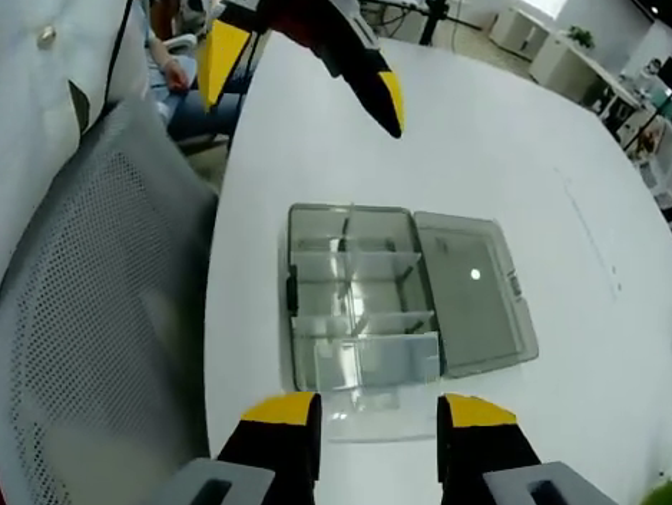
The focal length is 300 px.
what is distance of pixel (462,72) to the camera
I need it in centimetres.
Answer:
60.7 cm
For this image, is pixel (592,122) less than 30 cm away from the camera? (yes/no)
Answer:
No
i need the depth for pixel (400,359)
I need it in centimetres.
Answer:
25.2 cm
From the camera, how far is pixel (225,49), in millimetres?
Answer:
113 mm
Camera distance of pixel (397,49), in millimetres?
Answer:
610 mm
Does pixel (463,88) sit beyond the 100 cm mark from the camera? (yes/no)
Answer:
No
